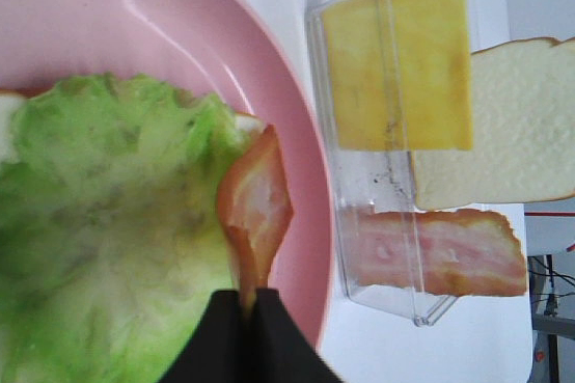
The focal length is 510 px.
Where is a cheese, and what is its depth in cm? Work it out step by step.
Position in the image: (419, 99)
Opposite edges: (328, 67), (469, 60)
Size in pixels = sqrt((469 - 328)**2 + (67 - 60)**2) = 141 px
True size ~ 7.6 cm
Depth = focal length * true size / size in pixels = 510 * 7.6 / 141 = 27.5 cm
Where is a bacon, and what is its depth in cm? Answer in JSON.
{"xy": [469, 250], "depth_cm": 24.9}
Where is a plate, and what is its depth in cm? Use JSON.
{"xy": [20, 26], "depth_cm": 16.1}
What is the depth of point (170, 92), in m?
0.177
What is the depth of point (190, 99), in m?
0.186
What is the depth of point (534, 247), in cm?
165.2
